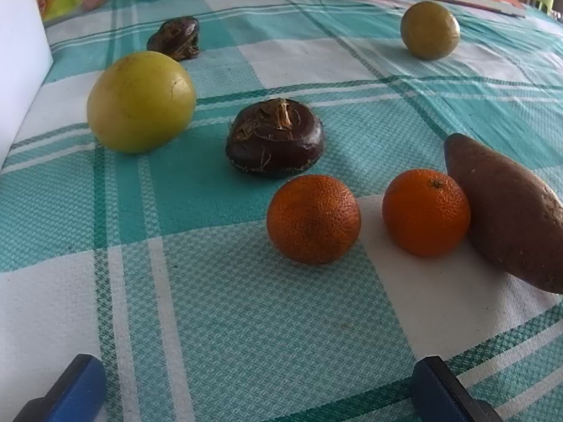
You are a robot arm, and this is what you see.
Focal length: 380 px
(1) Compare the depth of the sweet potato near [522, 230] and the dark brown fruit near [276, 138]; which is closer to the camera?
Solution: sweet potato
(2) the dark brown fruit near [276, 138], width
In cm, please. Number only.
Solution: 4.1
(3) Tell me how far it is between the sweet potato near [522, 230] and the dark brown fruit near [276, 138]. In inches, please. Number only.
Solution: 4.1
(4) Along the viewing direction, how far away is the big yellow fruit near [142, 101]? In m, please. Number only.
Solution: 0.152
